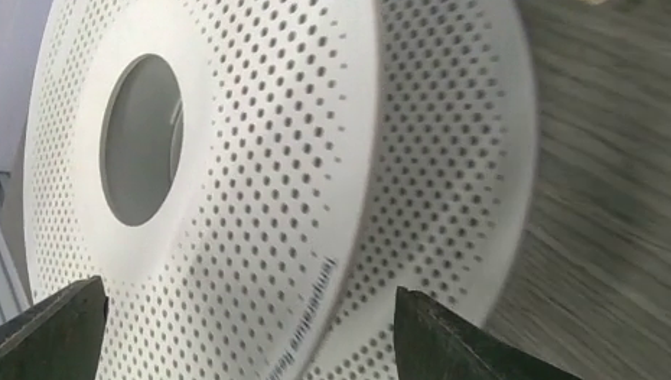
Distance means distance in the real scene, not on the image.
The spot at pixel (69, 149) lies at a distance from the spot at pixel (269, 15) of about 11.6 centimeters.
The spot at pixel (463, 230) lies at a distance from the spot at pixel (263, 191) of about 6.9 centimeters.
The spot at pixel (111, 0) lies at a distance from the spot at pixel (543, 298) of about 16.4 centimeters.
